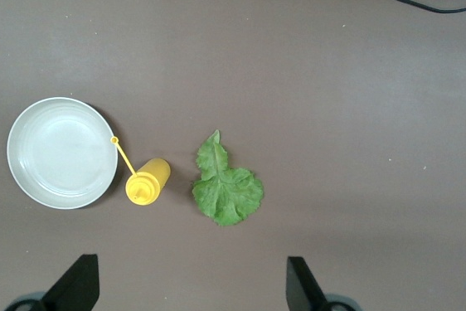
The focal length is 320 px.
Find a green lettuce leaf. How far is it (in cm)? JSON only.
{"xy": [228, 193], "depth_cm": 56.5}
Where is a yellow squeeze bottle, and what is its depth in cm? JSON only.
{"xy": [147, 181], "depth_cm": 42.8}
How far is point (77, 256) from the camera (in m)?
0.596
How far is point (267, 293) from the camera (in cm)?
59.1
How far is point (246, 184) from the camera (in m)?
0.564
